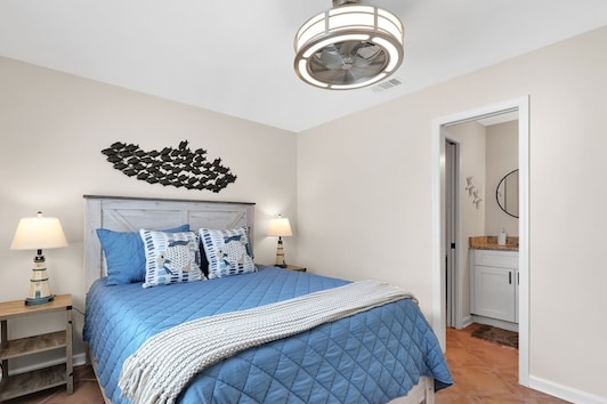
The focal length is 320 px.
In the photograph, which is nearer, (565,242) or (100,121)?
(565,242)

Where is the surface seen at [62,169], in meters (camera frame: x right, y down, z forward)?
(-2.01, -0.27, 2.58)

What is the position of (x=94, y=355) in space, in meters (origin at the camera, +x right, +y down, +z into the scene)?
(-1.42, 1.04, 2.04)

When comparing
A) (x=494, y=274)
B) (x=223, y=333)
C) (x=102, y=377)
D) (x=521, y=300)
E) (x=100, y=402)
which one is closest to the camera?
(x=223, y=333)

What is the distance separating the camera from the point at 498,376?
2488mm

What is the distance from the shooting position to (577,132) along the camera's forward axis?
2224 millimetres

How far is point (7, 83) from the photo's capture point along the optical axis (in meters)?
2.39

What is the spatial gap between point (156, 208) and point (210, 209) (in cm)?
56

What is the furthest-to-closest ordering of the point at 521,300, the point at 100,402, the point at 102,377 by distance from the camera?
the point at 521,300 → the point at 100,402 → the point at 102,377

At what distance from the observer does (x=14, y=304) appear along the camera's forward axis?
2159 mm

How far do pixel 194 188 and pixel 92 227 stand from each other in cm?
103

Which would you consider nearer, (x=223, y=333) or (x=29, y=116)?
(x=223, y=333)

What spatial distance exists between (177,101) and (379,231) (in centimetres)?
249

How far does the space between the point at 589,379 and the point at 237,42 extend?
327 centimetres

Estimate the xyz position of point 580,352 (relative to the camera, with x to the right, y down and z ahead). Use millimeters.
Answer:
(1853, 1013, 2155)

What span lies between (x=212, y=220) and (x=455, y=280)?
2.82 m

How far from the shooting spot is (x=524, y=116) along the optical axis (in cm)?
244

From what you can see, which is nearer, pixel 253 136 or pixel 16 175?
pixel 16 175

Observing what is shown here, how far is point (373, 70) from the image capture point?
1.92 meters

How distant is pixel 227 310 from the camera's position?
5.50 ft

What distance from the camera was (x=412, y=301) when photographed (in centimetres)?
204

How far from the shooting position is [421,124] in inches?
120

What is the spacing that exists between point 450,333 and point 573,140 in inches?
86.7
